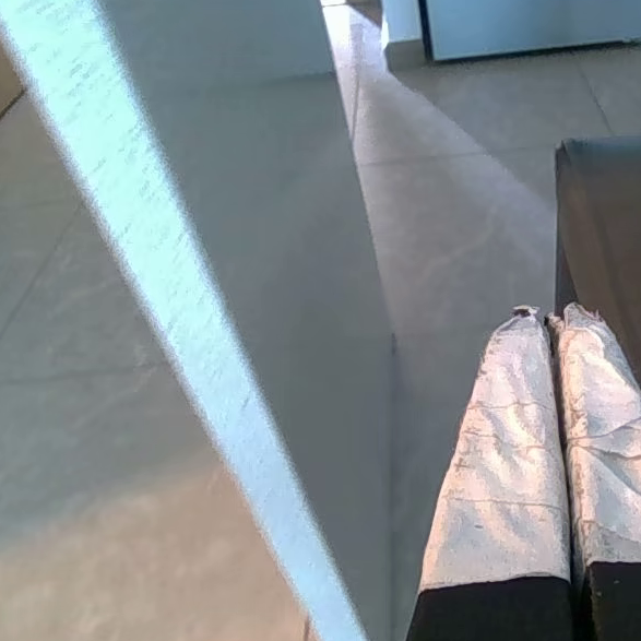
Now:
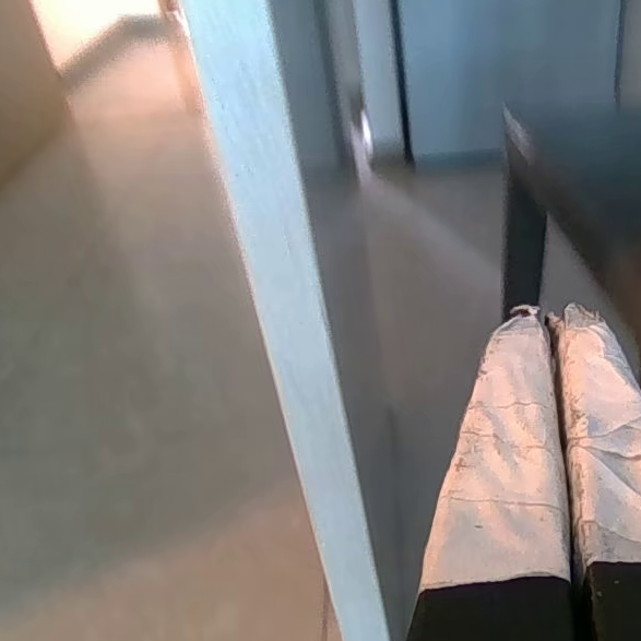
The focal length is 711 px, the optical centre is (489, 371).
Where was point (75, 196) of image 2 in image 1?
hidden
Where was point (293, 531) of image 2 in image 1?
hidden
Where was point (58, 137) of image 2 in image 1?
hidden
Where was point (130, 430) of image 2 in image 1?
[132, 359]
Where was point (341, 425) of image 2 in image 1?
[247, 394]
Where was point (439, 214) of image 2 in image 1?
[459, 121]
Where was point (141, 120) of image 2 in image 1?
hidden
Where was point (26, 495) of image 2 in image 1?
[30, 425]
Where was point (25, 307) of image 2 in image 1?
[35, 229]
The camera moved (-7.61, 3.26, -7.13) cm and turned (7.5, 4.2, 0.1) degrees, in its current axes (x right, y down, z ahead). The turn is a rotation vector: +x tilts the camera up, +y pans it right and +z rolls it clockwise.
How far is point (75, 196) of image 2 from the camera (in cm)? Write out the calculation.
Match in image 1: hidden, so can't triangulate
Depth ≈ 213.7 cm
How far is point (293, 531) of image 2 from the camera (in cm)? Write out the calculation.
Match in image 1: hidden, so can't triangulate
Depth ≈ 105.2 cm
